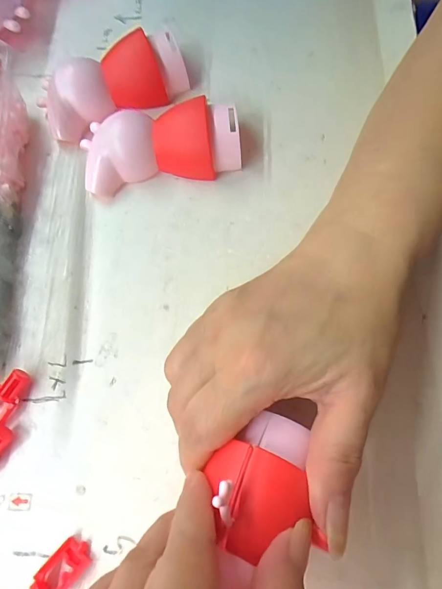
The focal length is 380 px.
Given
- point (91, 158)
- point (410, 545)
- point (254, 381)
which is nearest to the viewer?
point (254, 381)

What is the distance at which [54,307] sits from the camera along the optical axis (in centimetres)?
23.1

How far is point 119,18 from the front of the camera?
300mm

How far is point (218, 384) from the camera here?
0.15m

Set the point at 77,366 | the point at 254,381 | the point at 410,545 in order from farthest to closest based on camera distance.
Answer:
the point at 77,366 → the point at 410,545 → the point at 254,381

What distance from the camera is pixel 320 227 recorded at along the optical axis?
18.6cm

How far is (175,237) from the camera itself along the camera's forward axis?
0.24m

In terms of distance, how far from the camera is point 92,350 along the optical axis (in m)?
0.22

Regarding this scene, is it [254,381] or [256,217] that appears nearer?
[254,381]

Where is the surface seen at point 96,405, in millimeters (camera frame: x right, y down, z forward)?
(-69, 62, 211)

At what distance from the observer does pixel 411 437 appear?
0.642ft

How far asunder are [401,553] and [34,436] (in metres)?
0.20

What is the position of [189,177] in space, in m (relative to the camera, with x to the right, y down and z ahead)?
(-0.020, -0.077, 0.248)

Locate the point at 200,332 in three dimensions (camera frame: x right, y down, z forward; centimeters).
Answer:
(-1.0, 1.8, 17.9)

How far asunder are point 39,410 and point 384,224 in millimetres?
204

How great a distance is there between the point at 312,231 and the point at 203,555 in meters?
0.14

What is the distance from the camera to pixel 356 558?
18.0 centimetres

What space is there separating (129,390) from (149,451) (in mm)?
34

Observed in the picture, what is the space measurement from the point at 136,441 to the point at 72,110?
0.711ft

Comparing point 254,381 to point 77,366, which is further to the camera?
point 77,366

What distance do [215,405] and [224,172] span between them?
157 millimetres

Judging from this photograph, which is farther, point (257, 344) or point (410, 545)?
point (410, 545)

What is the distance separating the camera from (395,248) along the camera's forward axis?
16.4 cm
